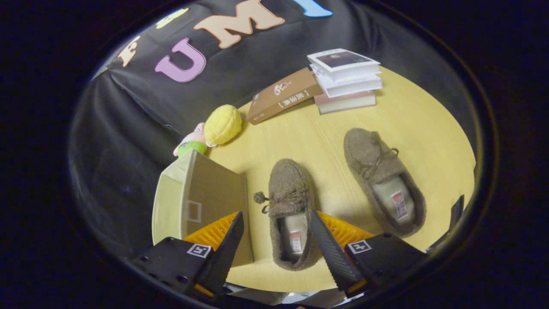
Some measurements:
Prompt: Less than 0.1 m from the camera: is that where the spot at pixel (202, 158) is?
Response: no

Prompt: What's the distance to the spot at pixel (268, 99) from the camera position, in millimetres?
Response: That's 449 mm.

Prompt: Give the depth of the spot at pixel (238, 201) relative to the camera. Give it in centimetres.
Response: The camera is 29.6 cm from the spot at pixel (238, 201).

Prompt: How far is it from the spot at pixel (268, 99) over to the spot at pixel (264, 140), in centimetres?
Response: roughly 17.6 cm

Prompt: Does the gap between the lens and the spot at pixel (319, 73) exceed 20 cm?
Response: yes

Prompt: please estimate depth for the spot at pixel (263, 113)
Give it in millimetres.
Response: Roughly 441 mm.

